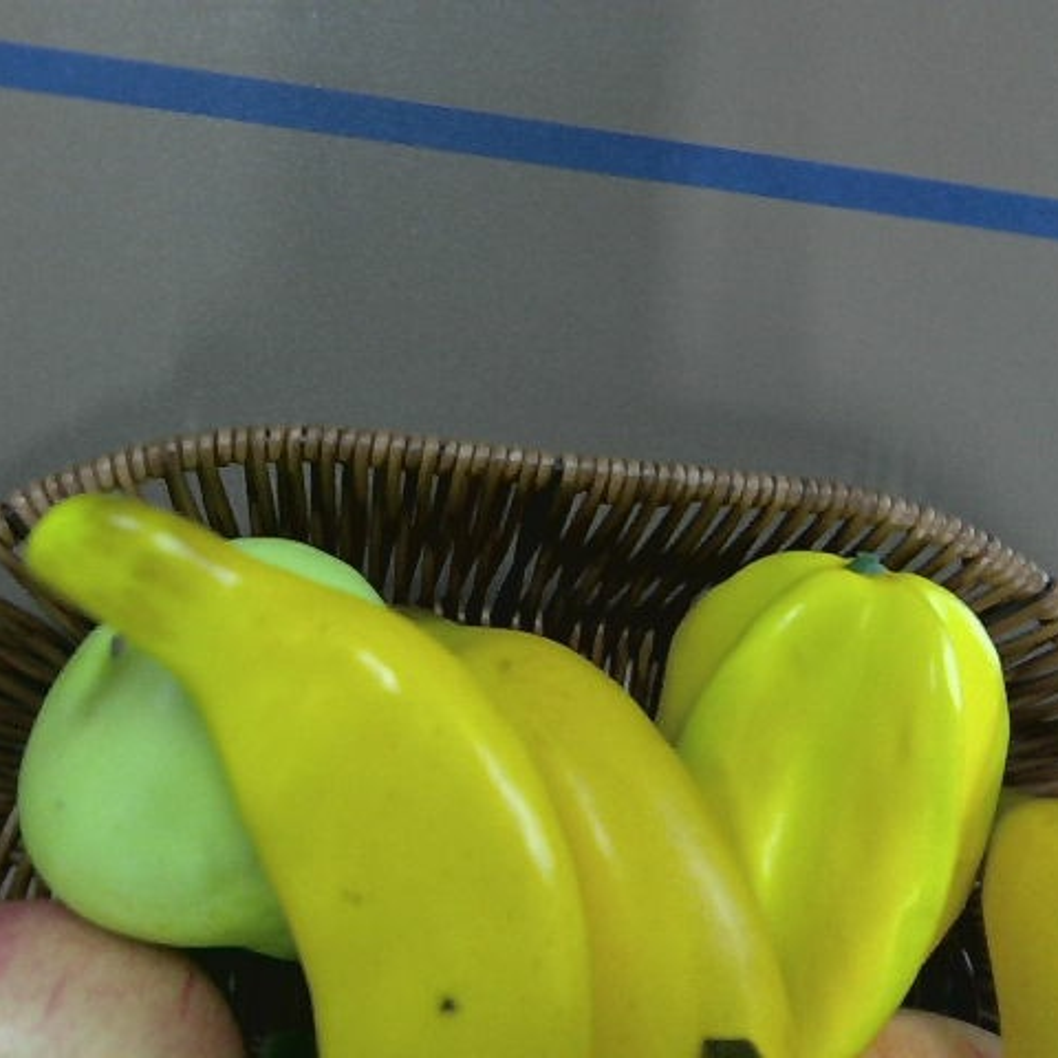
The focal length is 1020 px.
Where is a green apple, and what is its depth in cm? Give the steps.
Location: (137, 838)
Opposite edges: (66, 664), (180, 944)
Size in the image = √((180 − 66)² + (944 − 664)²) = 302 px
Actual size ≈ 5.1 cm
Distance from the camera = focal length × actual size / size in the image = 1020 × 5.1 / 302 = 17.2 cm
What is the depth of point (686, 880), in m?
0.15
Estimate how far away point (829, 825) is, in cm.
16.9
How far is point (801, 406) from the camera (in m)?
0.25
